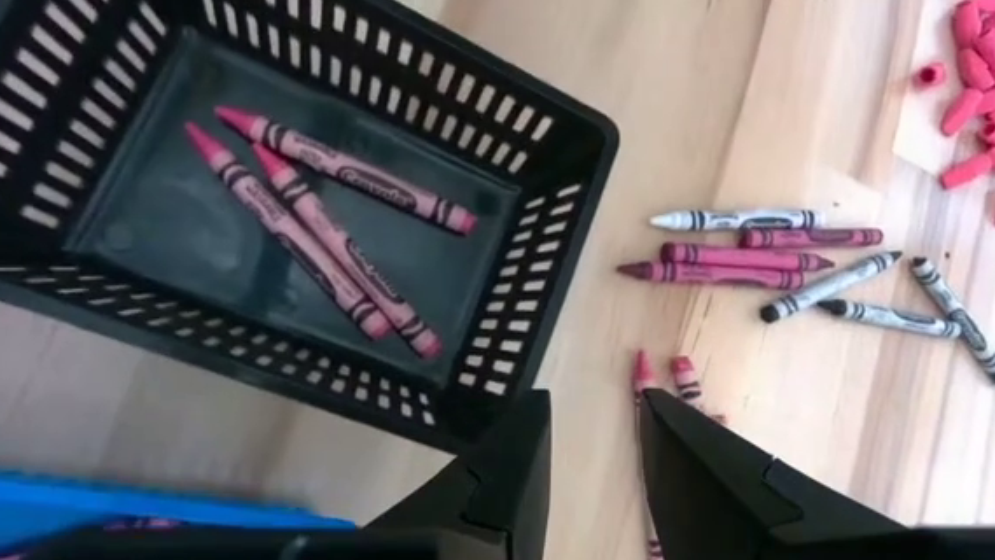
Prompt: On a centred gripper, which side is a bumper pad against the black basket near [133, 254] least needed, right or left?
(a) right
(b) left
Response: a

Prompt: Imagine wiping the image blank with a sideways stroke beginning at the left border. Does the thin crayon near [296, 193] vanish ahead of the centre point?
(a) no
(b) yes
Response: b

Prompt: If you were moving the pink crayon near [693, 254] instead, would you move it left or right, as the camera sees it, to put it dead centre?
(a) right
(b) left
Response: b

Prompt: If the pink crayon near [693, 254] and the thin crayon near [296, 193] are sorted by x with reverse=False, which ends up last, the thin crayon near [296, 193] or the pink crayon near [693, 254]?
(a) the thin crayon
(b) the pink crayon
Response: b

Prompt: To move the black basket near [133, 254] farther from the frame's centre, would a left or right pan of the camera help?
(a) left
(b) right
Response: b

